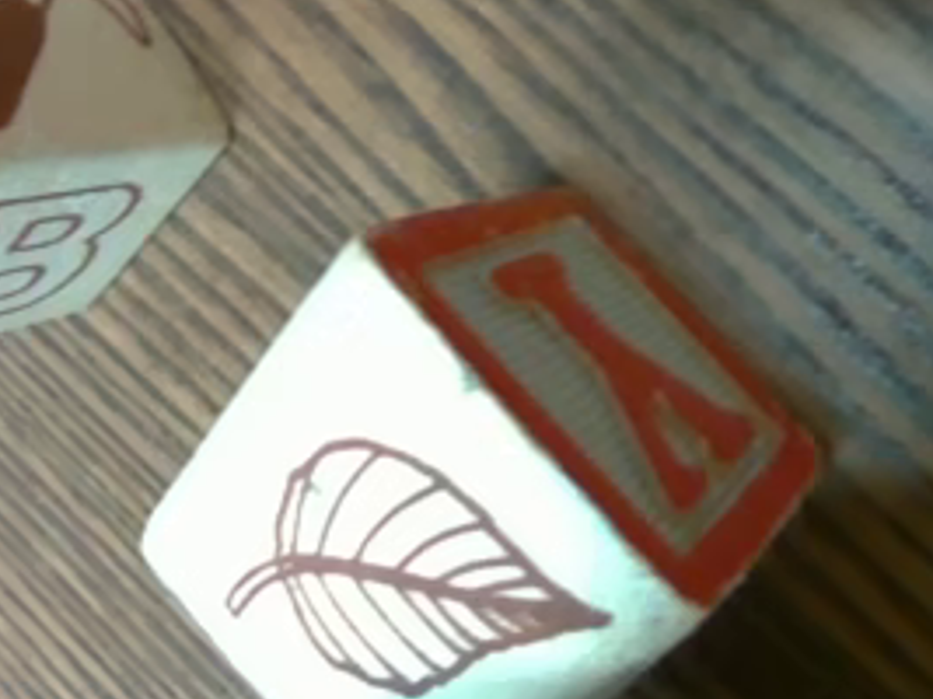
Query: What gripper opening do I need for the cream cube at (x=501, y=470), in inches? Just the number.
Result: 1.6
